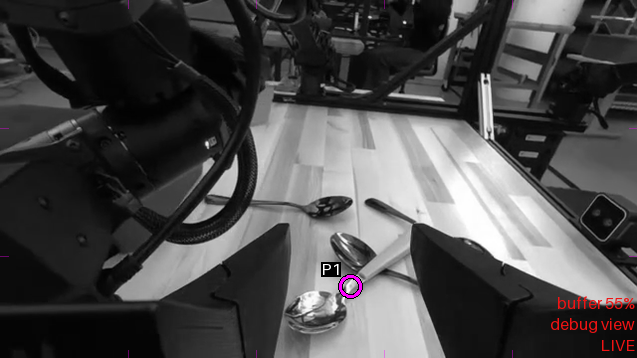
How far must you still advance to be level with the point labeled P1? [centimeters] Close to 13.0 centimeters.
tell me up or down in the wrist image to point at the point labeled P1 Head down to aim at the point labeled P1.
